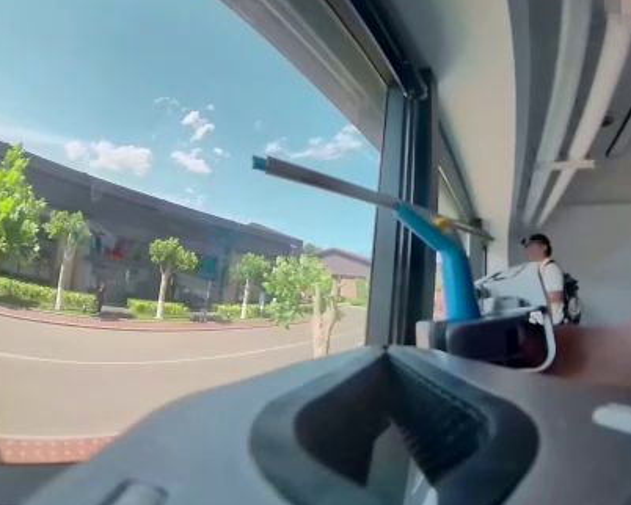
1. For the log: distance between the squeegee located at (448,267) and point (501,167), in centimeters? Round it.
118 centimeters
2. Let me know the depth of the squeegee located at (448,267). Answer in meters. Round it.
0.19 meters
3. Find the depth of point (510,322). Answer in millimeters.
132 millimeters
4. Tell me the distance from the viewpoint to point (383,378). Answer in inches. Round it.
4 inches
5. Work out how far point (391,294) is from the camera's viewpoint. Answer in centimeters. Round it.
48 centimeters
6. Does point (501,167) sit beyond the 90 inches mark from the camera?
no
